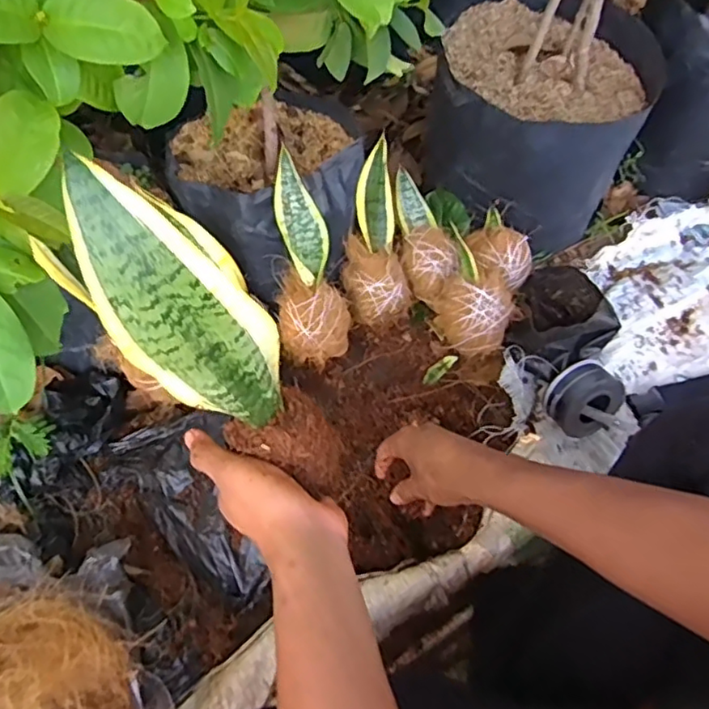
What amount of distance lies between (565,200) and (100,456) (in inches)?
25.13

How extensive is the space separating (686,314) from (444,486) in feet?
1.625

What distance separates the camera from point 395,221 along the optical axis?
0.774 meters

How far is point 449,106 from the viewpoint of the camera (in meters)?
0.707

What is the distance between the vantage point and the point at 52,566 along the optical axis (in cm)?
58.2

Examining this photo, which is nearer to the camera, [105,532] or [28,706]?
[28,706]

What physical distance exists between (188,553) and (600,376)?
18.68 inches

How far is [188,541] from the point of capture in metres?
0.603

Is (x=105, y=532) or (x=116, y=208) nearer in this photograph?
(x=116, y=208)

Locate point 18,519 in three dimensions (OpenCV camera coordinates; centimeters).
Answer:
(-35.2, 17.3, 63.0)

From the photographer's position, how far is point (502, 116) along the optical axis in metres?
0.657

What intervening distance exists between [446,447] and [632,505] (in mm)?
164

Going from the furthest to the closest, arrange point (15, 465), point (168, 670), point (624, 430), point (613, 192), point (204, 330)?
point (613, 192)
point (624, 430)
point (15, 465)
point (168, 670)
point (204, 330)

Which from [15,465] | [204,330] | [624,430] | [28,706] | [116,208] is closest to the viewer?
[116,208]

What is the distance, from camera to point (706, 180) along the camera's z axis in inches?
34.97

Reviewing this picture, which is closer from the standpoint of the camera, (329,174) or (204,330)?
(204,330)

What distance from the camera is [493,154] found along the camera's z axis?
0.709 meters

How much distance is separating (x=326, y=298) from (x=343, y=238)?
0.078 metres

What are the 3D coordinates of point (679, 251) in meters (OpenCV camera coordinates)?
(0.473, -0.150, 0.874)

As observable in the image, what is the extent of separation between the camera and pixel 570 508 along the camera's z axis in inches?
17.69

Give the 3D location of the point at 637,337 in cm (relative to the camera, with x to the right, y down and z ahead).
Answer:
(36.9, -2.3, 78.4)

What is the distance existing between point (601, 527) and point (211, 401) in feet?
0.955

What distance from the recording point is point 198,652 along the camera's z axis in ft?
1.863
